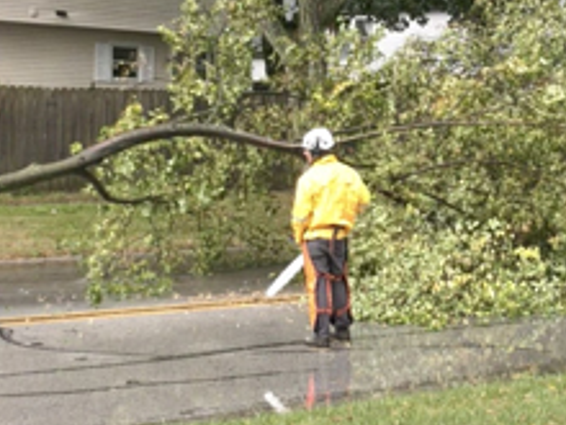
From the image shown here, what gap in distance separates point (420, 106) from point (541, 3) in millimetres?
2186

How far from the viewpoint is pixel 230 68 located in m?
11.3

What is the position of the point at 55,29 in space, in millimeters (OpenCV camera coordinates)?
(-5150, -4248, 29171)

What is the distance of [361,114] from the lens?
11.7 m

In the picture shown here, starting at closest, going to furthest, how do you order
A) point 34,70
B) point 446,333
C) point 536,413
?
point 536,413 < point 446,333 < point 34,70

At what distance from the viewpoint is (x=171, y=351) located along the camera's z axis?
31.3ft

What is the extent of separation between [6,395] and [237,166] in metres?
4.09

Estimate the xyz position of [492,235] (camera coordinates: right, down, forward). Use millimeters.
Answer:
(1956, 226, 11244)

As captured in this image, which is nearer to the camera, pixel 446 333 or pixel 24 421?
pixel 24 421

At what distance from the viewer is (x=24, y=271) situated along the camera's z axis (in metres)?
15.2

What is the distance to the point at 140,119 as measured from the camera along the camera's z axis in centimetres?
1135

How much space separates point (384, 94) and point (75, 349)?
385cm

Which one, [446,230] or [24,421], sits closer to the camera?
[24,421]

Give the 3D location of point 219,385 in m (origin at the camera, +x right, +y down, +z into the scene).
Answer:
(-0.39, 1.14, 8.33)

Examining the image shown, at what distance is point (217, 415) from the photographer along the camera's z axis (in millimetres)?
7428

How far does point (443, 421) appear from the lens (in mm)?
6568

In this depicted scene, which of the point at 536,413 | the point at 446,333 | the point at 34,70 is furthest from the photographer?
the point at 34,70

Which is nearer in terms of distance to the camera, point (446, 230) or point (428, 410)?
point (428, 410)

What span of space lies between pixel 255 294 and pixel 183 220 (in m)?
1.08

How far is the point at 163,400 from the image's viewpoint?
7889 millimetres

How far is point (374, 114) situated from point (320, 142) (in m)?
2.14

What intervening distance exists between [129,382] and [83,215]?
10777 mm

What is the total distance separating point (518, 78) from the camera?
11.5 metres
